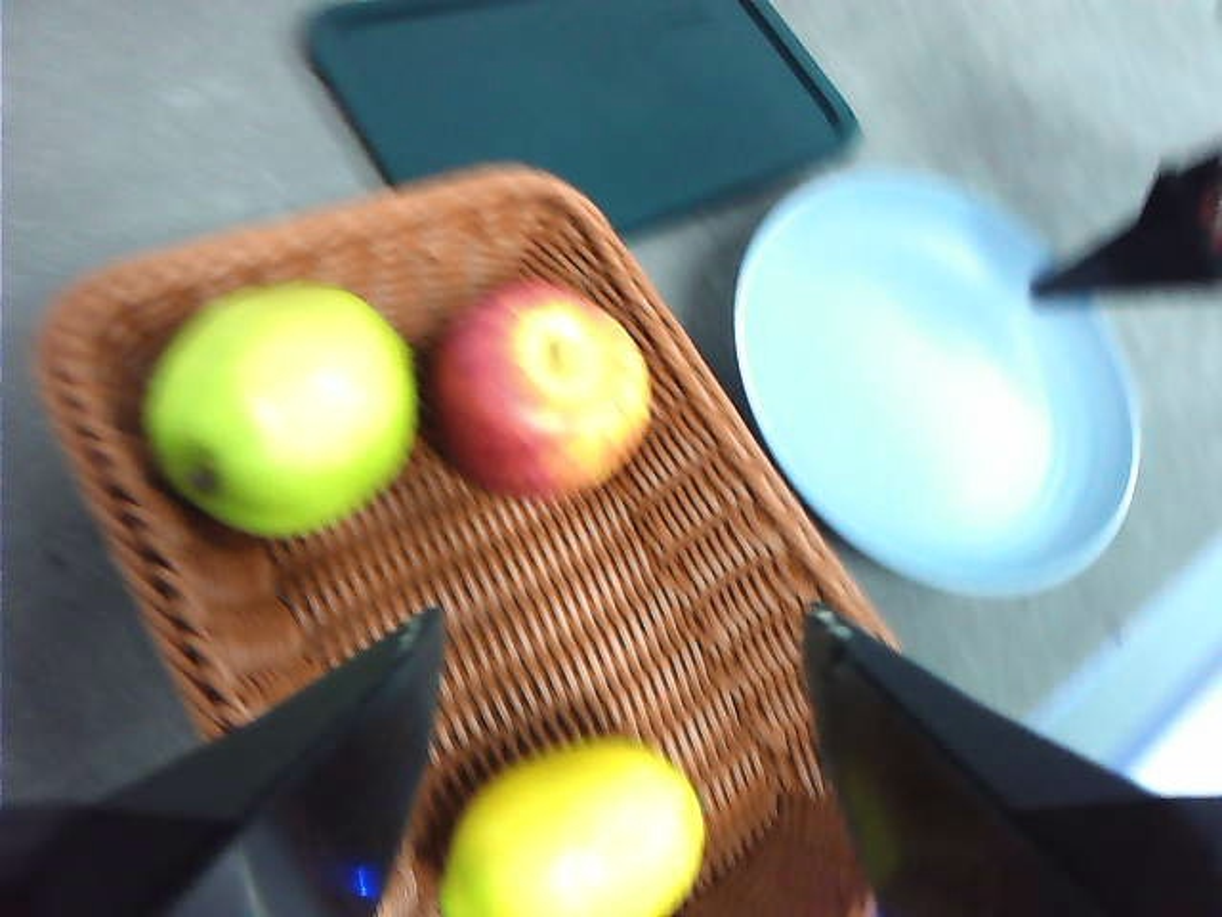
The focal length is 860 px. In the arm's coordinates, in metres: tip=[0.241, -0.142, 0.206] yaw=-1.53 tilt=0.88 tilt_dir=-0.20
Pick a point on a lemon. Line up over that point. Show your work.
Lemon: pixel (573, 831)
Going straight down, the gripper lands at: (487, 796)
Error right in the image: about 0.023 m
Error up in the image: about -0.009 m
Image right, in the arm's axes = (cos(yaw), sin(yaw)) = (cos(-1.53), sin(-1.53)) = (0.041, -0.999)
Image up, in the arm's axes = (-sin(yaw), cos(yaw)) = (0.999, 0.041)
Move = error right * image right + error up * image up = 0.023 * (0.041, -0.999) + (-0.009) * (0.999, 0.041) = (-0.008, -0.023) m
Target = tip + move = (0.241, -0.142) + (-0.008, -0.023) = (0.233, -0.165) m
Length of the move = sqrt((-0.008)^2 + (-0.023)^2) = 0.024 m
Already lined up (within 0.02 m)? 0.024 >= 0.02, so no
